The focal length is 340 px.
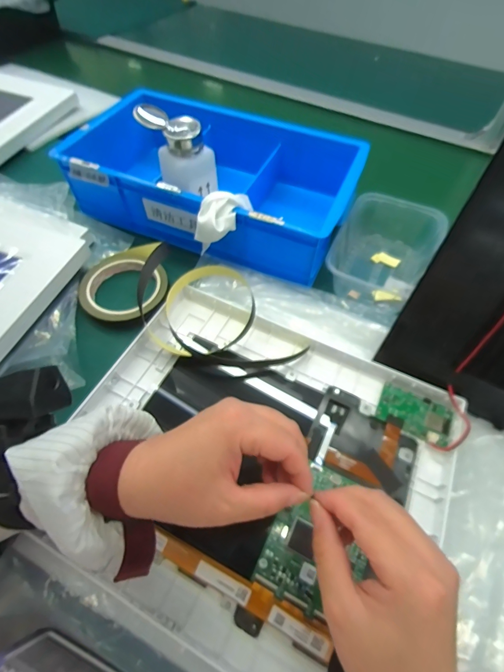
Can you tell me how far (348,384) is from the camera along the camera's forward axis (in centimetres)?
32.6

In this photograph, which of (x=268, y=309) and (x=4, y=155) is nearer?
(x=268, y=309)

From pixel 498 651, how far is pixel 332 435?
0.562 feet

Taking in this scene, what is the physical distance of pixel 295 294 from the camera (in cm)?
37.8

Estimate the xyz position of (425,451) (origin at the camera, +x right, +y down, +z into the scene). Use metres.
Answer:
(0.151, 0.101, 0.293)

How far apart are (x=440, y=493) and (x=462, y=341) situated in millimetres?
125

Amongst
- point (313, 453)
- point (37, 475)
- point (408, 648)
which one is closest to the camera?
point (408, 648)

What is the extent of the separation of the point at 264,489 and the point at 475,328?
0.21 metres

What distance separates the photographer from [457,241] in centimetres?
24.4

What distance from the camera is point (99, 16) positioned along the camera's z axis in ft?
2.92

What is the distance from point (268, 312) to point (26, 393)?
0.766ft

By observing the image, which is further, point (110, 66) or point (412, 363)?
point (110, 66)

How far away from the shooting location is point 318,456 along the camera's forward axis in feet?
0.93

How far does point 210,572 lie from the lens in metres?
0.24

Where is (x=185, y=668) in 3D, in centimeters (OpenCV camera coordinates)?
(-4.3, 21.8, 22.1)

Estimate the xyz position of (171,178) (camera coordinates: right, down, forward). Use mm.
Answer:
(-90, -176, 378)

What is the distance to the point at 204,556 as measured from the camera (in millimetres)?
242

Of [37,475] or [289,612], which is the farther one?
[289,612]

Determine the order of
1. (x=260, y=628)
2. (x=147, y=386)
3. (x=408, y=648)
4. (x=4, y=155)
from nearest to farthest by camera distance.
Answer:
(x=408, y=648) < (x=260, y=628) < (x=147, y=386) < (x=4, y=155)

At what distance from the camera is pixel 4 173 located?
0.55m

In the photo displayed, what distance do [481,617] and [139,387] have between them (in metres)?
0.32

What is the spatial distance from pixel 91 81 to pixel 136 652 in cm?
130.4

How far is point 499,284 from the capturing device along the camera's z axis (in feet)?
0.81
